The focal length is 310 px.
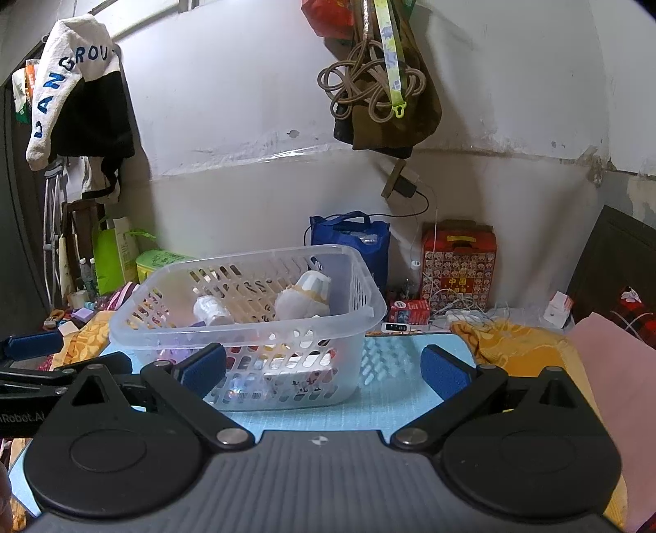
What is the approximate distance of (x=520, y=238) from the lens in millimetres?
911

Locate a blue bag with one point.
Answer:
(352,242)

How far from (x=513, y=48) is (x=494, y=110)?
0.852 ft

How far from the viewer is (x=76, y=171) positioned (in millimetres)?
1077

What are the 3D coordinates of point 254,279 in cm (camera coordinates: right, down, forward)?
(-9.6, 0.6, 41.2)

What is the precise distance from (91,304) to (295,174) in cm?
104.3

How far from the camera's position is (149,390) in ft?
0.242

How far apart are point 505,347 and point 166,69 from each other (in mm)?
1446

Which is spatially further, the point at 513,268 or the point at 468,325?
the point at 513,268

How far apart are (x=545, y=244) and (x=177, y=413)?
1194 millimetres

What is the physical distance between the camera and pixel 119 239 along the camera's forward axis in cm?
97.4

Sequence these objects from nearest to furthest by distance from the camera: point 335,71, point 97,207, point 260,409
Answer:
point 260,409 < point 335,71 < point 97,207

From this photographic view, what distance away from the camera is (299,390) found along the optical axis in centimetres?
29.7

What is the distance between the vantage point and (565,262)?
0.902 m

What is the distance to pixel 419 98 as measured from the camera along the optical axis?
60.6 centimetres

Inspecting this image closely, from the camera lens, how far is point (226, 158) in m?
0.975

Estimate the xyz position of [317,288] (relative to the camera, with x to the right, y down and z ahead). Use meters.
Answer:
(-0.008, 0.017, 0.378)

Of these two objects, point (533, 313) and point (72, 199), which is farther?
point (72, 199)
